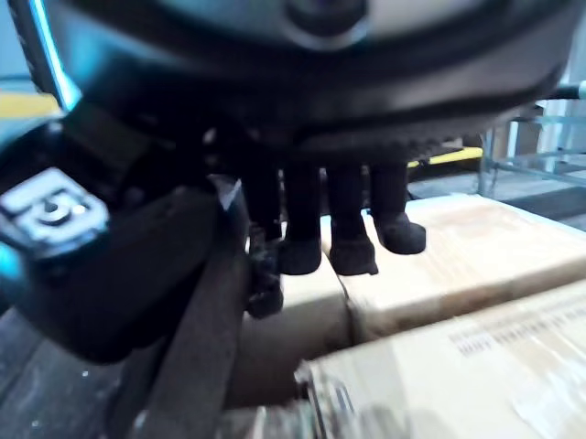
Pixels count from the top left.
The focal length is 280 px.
* **camera range to the dark housing @ (137,284):** 5.1 cm
* **camera range to the point at (472,45):** 4.4 cm
* **d(the dark housing @ (137,284), the point at (363,353)):** 17.4 cm
* **closest between the point at (495,319) and the point at (522,61):** The point at (522,61)
